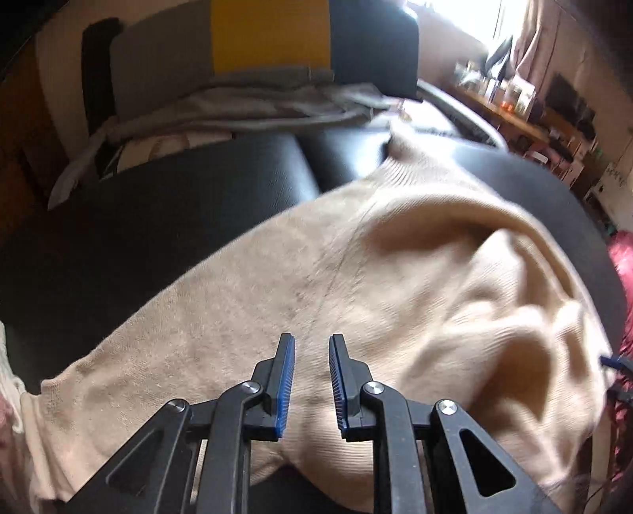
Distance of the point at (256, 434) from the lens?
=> It's about 6.5 cm away.
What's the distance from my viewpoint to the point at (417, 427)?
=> Looks like 6.5 cm.
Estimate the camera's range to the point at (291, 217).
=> 21.2 cm or so.
